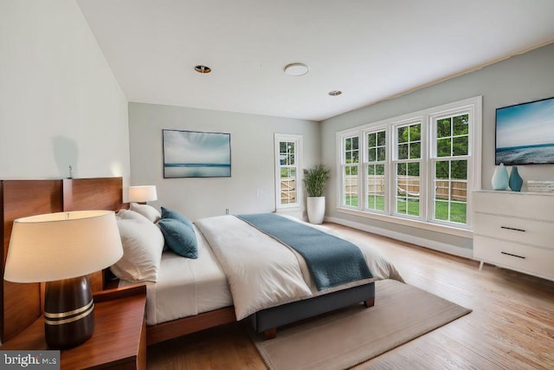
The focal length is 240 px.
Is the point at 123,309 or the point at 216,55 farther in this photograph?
the point at 216,55

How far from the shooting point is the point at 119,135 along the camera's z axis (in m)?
3.35

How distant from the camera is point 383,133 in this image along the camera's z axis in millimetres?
4598

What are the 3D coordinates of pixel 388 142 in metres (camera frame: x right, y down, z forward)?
(2.04, -0.78, 4.43)

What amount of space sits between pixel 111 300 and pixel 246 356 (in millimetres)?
964

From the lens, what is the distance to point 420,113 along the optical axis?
12.6 ft

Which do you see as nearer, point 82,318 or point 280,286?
point 82,318

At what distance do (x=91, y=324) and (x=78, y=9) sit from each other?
2219 mm

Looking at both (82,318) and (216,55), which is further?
(216,55)

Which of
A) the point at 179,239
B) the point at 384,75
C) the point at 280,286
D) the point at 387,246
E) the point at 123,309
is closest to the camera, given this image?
the point at 123,309

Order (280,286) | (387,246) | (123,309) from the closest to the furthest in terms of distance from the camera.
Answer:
(123,309) → (280,286) → (387,246)

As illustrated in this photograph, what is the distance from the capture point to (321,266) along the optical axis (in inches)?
76.0

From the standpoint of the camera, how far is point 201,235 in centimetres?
285

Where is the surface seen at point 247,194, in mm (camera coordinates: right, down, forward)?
(-648, 207, 5230)

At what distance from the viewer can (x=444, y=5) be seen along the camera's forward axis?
195cm

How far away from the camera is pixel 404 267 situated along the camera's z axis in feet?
10.3

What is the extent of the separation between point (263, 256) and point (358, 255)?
0.84 metres

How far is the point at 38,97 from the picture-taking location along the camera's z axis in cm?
123

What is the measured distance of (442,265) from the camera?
3152 millimetres

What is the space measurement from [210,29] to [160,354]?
106 inches

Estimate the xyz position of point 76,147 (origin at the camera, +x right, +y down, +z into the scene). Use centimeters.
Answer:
(-143, -26, 172)

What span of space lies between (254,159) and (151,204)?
2.20 meters

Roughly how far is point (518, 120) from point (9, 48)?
429 centimetres
